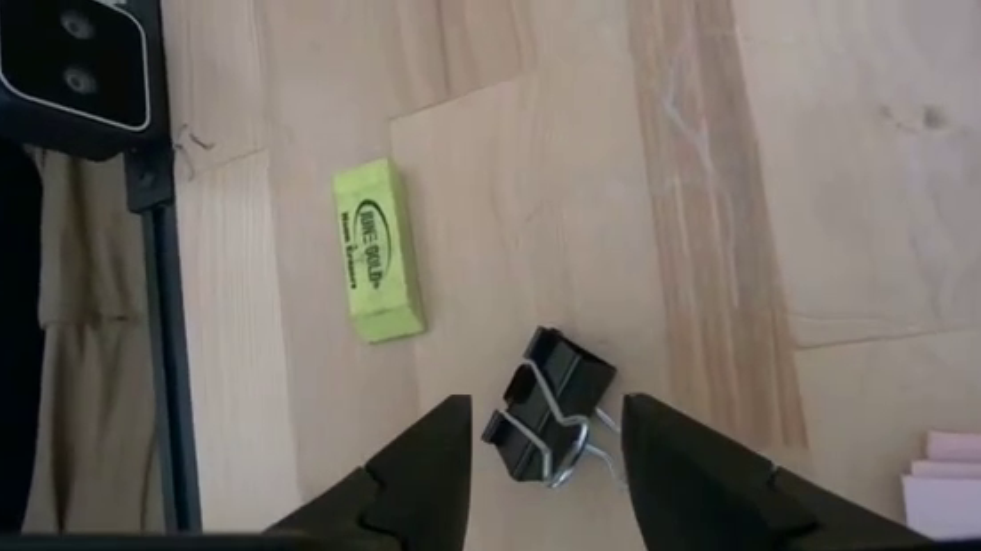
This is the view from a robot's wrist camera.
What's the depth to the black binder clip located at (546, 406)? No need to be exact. 13 cm.
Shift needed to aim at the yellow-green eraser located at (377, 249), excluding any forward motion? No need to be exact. Left by 4 cm, up by 2 cm.
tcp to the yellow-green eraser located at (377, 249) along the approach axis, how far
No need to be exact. 6 cm.
